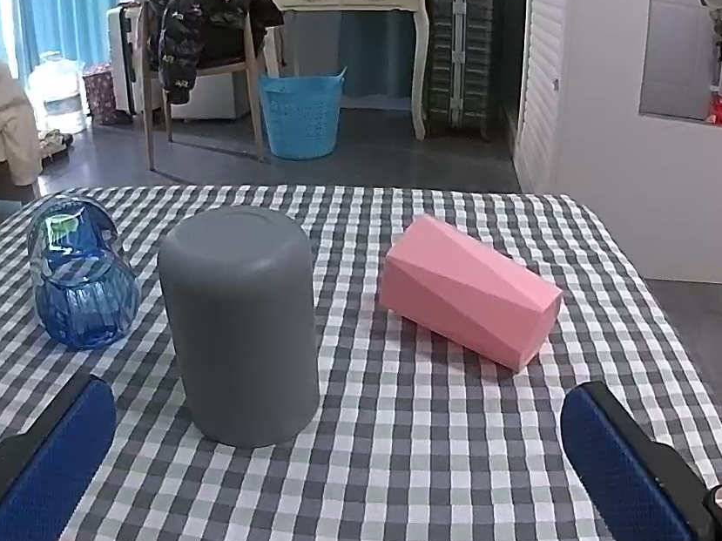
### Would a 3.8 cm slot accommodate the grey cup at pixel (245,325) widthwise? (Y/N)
N

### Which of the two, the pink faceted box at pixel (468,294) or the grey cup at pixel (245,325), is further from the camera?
The pink faceted box

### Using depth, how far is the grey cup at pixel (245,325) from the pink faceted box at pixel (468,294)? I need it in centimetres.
About 13.1 cm

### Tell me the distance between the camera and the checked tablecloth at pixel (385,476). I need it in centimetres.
About 23.1 cm

